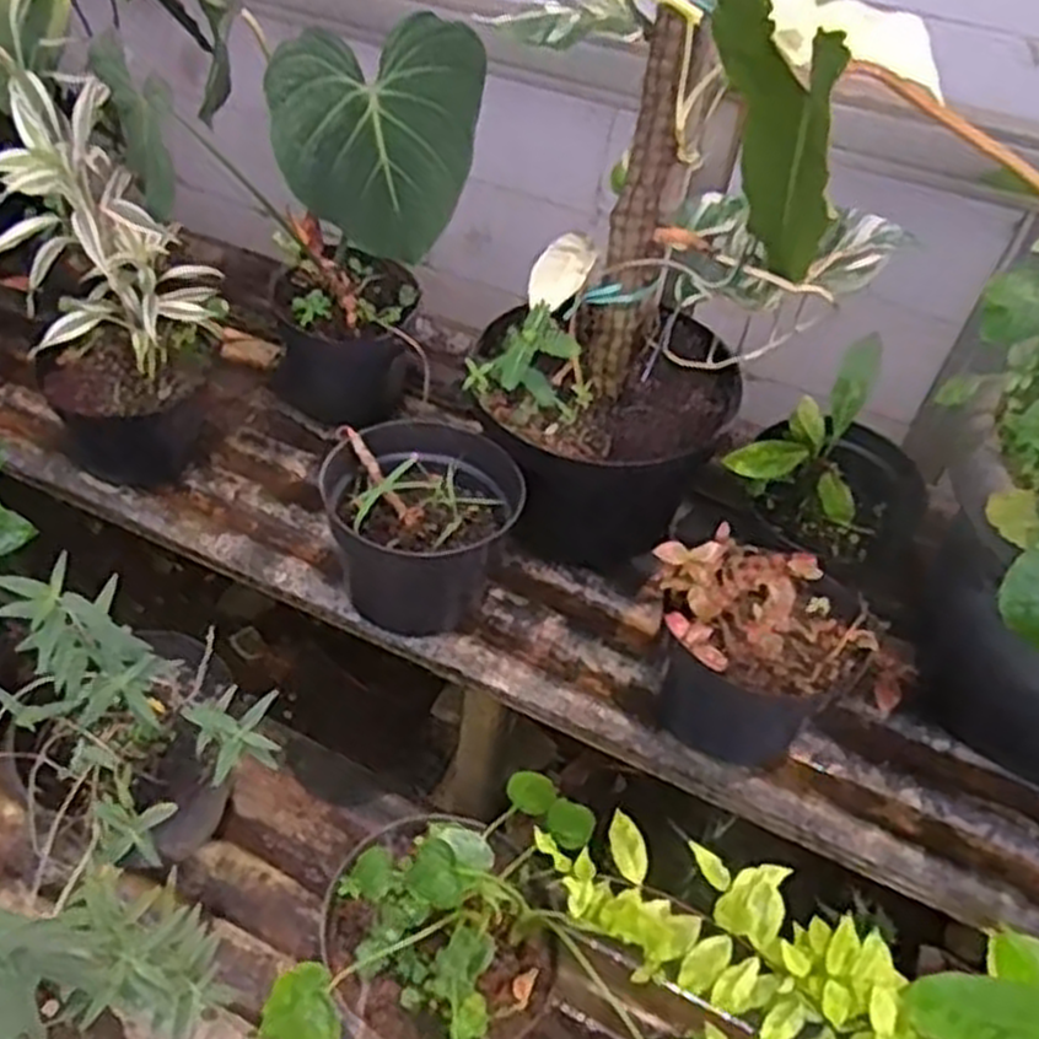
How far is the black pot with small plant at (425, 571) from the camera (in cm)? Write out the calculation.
Endpoints: (421, 420), (421, 637)
True size ~ 21.0 cm
Size in pixels = 637 - 420 = 217 px
Focal length ~ 990 px
Distance from the camera = focal length * true size / size in pixels = 990 * 21.0 / 217 = 95.8 cm
